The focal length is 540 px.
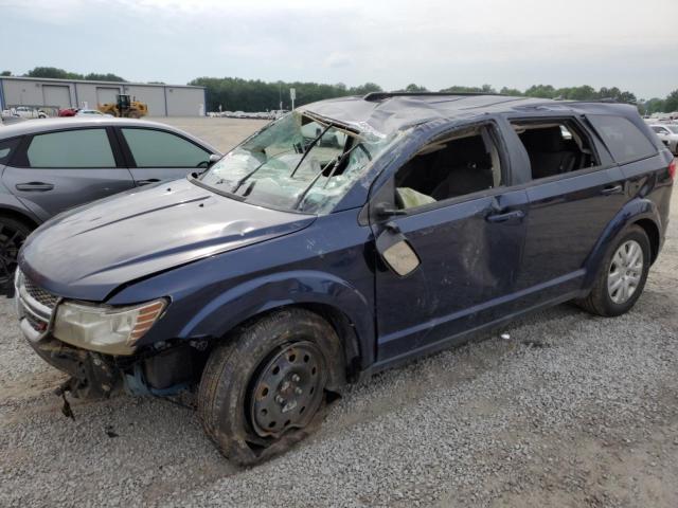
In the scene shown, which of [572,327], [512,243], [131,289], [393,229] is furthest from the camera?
[572,327]

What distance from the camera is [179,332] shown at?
2.27 m

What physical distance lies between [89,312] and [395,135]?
1815 mm

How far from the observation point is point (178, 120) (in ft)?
186

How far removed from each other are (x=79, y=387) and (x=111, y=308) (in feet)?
1.90

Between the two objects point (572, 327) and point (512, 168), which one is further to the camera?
point (572, 327)

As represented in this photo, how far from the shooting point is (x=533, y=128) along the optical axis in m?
3.85

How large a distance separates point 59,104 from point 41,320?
73.0 m

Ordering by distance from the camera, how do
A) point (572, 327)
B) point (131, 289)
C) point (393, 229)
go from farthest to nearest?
point (572, 327) > point (393, 229) > point (131, 289)

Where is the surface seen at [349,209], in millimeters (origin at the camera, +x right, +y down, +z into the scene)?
(51, -230, 2736)

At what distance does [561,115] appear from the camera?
12.7 feet

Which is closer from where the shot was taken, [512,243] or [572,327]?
[512,243]

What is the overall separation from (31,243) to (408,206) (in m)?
2.09

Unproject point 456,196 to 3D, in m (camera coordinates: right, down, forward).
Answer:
(0.75, -0.37, 3.45)

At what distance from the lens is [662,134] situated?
22.7 metres

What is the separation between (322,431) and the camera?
9.42 ft

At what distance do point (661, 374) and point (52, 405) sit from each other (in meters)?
3.79

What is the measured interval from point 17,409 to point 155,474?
3.57 ft

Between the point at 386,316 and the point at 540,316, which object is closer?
the point at 386,316

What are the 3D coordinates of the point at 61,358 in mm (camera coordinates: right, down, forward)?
(-1259, 474, 2436)

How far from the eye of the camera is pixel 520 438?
9.26 feet

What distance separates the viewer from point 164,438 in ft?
9.17

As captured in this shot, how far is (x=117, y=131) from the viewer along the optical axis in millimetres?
5227
